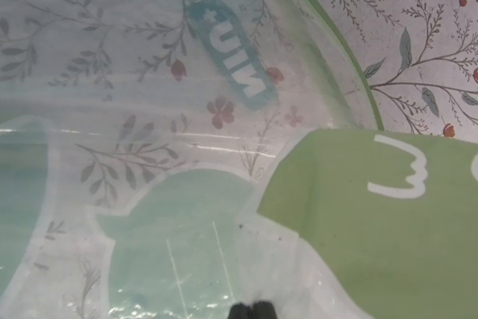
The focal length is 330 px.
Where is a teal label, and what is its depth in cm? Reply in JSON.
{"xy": [215, 22], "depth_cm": 18.4}
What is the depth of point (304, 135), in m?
0.200
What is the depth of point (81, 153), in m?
0.159
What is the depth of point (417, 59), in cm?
23.1
